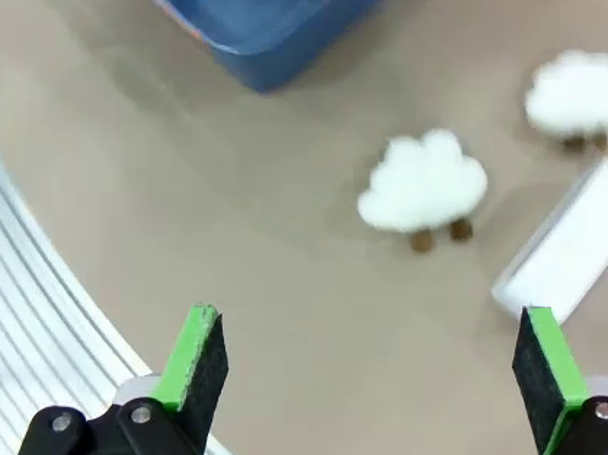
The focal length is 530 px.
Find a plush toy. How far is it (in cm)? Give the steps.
Position in the image: (426, 186)
Edge pixels: (405, 233), (458, 141)
Size in pixels = √((458 - 405)² + (233 - 141)²) = 106 px
Physical size ≈ 8.6 cm
Distance from the camera = focal length · physical size / size in pixels = 530 · 8.6 / 106 = 43.0 cm
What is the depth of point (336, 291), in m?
0.428
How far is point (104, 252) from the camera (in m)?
0.447
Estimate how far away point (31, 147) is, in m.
0.480
